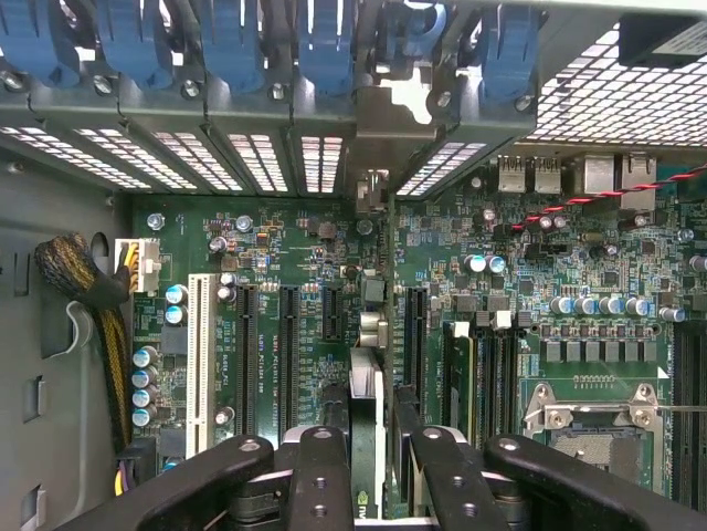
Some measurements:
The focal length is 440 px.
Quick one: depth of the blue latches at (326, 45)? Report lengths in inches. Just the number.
3.6
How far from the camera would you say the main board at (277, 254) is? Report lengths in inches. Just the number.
8.3
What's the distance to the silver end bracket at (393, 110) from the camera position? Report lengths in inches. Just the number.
4.3
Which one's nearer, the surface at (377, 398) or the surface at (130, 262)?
surface at (377, 398)
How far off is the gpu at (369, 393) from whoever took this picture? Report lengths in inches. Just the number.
5.6
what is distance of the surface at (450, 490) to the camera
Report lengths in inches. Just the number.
3.2
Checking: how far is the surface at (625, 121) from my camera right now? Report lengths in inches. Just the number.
6.2
